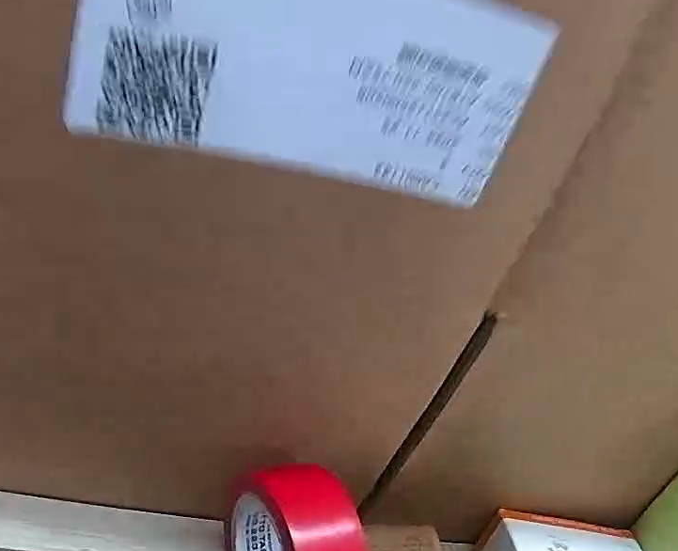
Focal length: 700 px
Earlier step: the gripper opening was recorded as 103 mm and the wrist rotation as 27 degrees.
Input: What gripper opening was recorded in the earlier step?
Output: 103 mm
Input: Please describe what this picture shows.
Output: The picture shows a large brown cardboard surface bearing a white printed label, with a roll of red tape and parts of other items along the bottom edge.
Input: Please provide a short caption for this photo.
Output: Red tape roll beside labelled cardboard
Input: From where this photo was taken, how far away is the spot at pixel (62, 270)? [cm] Answer in JSON.
Output: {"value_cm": 13.9}
Input: Please determine whether the spot at pixel (392, 416) is closer to the camera than the white label located at (299, 52). Answer in JSON.
Output: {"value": false}
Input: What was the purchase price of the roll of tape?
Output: The photo cannot show its price.
